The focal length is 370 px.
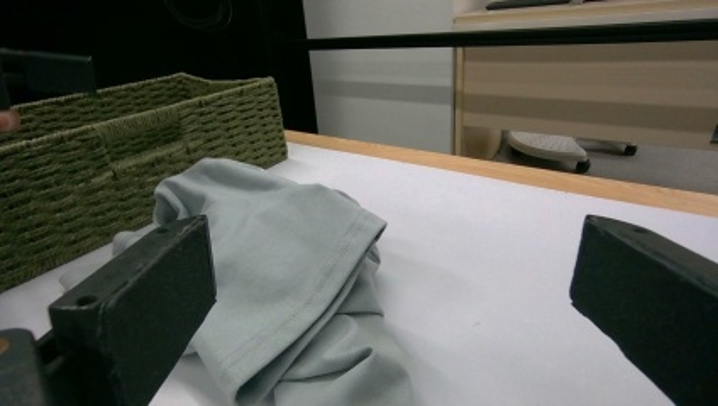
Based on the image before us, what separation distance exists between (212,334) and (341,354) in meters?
0.072

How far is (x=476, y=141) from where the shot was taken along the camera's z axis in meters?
1.683

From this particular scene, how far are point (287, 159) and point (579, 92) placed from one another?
110.7cm

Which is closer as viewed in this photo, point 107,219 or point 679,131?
point 107,219

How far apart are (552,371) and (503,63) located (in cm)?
130.9

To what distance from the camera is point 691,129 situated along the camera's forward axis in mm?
1087

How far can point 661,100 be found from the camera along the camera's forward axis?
3.598ft

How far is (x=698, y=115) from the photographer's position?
1.065 metres

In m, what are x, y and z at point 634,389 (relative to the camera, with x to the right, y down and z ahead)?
(0.147, 0.100, 0.195)

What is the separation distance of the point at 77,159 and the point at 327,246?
0.959 feet

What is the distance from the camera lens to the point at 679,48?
102.3 cm

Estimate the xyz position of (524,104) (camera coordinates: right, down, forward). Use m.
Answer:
(0.600, -0.357, 1.328)

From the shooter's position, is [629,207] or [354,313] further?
[629,207]

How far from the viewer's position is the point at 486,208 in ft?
1.226

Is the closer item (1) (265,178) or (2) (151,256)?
(2) (151,256)

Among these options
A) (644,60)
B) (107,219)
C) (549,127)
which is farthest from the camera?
(549,127)

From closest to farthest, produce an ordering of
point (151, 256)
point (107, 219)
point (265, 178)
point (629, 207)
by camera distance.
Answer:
point (151, 256), point (265, 178), point (629, 207), point (107, 219)

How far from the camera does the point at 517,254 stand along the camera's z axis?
304mm

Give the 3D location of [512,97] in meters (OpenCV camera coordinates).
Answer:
(0.563, -0.385, 1.341)

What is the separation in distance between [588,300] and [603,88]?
1.368 metres

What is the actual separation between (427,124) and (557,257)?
52.11 inches

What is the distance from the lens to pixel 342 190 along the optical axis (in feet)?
1.446

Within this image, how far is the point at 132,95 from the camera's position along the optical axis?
59.3 centimetres
